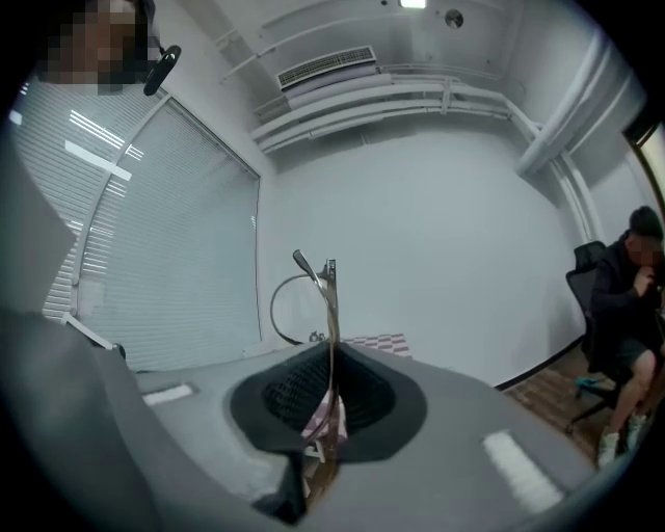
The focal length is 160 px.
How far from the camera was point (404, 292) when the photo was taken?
1102 millimetres

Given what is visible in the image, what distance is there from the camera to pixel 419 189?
3.914ft

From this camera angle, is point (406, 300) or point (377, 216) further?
point (377, 216)

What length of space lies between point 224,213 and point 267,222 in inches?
18.60

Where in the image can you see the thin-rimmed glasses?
[328, 296]

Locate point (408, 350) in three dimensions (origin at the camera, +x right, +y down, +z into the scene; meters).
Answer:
(0.384, 0.438, 0.708)

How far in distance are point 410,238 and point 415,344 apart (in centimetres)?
80.7

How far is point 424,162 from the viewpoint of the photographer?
47.87 inches

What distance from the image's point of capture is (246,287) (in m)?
1.053

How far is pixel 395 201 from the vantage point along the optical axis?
4.062ft

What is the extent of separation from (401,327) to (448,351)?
0.413 metres

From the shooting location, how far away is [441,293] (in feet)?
3.343

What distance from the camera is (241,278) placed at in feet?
3.359

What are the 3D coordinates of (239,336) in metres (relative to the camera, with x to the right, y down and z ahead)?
(-0.624, 0.464, 0.891)

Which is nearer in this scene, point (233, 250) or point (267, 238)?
point (233, 250)

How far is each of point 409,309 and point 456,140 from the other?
71.37 inches

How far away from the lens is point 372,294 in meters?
1.170
